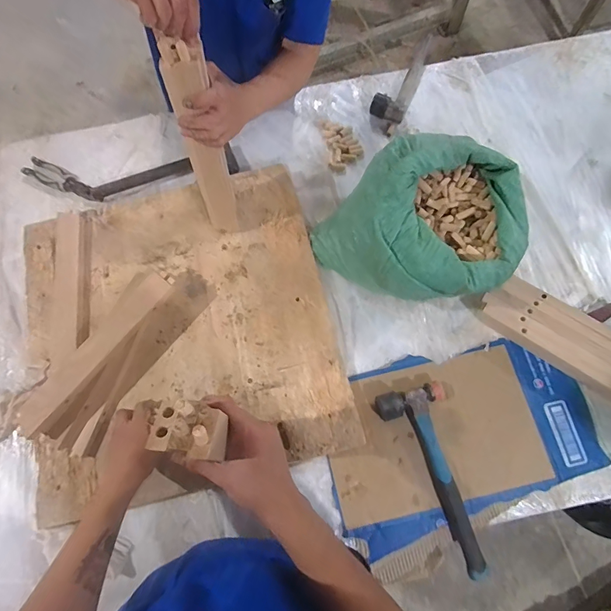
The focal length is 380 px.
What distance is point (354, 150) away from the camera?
0.89 m

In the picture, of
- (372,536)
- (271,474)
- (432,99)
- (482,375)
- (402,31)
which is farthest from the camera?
(402,31)

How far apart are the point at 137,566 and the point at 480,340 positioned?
752mm

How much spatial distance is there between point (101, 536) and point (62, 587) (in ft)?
0.20

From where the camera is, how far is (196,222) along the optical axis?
0.81m

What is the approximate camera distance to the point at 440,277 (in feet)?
1.95

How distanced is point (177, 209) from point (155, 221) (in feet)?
0.18

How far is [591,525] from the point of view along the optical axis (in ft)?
3.40

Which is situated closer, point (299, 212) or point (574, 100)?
point (299, 212)

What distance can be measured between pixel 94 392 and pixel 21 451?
8.29 inches

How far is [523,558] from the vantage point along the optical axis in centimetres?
129.8

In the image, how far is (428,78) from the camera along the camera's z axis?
3.121ft

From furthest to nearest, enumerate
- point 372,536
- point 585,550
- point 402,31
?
point 402,31 > point 585,550 > point 372,536

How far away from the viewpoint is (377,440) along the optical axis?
0.71m

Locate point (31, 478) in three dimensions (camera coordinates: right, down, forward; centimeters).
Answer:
(-52.3, 33.0, 73.2)

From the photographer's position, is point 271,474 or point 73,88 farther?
point 73,88

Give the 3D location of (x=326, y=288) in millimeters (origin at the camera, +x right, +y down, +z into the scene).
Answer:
(43, -36, 795)

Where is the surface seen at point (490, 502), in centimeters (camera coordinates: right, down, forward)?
(32.9, 35.0, 68.2)

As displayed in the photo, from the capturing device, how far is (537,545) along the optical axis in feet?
4.33

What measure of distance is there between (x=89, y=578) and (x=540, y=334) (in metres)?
0.79

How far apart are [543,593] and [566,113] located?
143.1 cm

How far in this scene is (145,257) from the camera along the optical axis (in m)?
0.79

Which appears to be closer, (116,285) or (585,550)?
(116,285)
